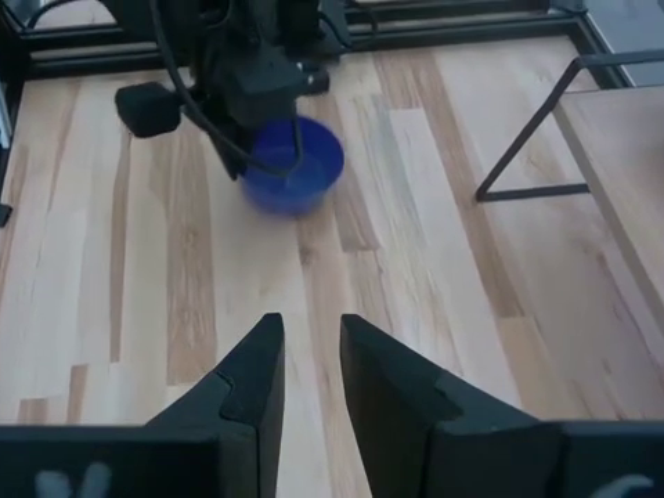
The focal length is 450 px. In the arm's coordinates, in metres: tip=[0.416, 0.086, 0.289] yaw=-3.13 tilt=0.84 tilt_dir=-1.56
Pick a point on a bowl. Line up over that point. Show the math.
Bowl: pixel (295, 165)
Spot straight below the gripper: (283, 439)
Offset right in the image ~ 0.015 m
Offset up in the image ~ 0.266 m
Image right, in the arm's axes = (cos(yaw), sin(yaw)) = (cos(-3.13), sin(-3.13)) = (-1.000, -0.012)
Image up, in the arm's axes = (-sin(yaw), cos(yaw)) = (0.012, -1.000)
Move = offset right * image right + offset up * image up = 0.015 * (-1.000, -0.012) + 0.266 * (0.012, -1.000) = (-0.012, -0.266) m
Goal = tip + move = (0.416, 0.086) + (-0.012, -0.266) = (0.404, -0.180) m
Distance to move = sqrt((-0.012)**2 + (-0.266)**2) = 0.266 m
Lined up before the move (within 0.02 m)? 0.266 >= 0.02, so no
